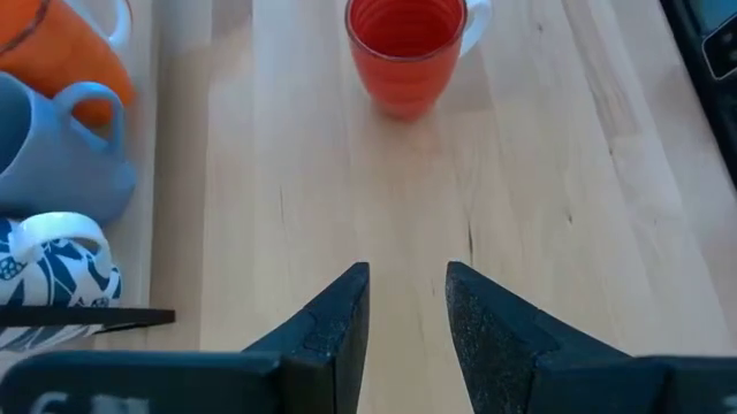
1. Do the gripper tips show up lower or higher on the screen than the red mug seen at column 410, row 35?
In the frame, the gripper tips appear lower than the red mug seen at column 410, row 35.
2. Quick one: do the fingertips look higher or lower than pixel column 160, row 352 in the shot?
In the shot, the fingertips appear higher than pixel column 160, row 352.
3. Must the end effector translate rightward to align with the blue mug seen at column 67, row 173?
Nope
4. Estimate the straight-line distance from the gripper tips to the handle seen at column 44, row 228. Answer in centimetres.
My estimate: 21.1 centimetres.
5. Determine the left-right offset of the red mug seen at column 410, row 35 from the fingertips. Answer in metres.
About 0.021 metres right.
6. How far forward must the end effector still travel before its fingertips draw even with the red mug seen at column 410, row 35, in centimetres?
Approx. 24.4 centimetres.
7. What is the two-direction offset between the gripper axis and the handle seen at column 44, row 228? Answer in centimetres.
You'd move 19.0 centimetres left and 2.2 centimetres down.
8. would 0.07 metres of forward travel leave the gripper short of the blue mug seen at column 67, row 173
Yep
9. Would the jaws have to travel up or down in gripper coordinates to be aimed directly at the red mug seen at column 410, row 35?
It's up.
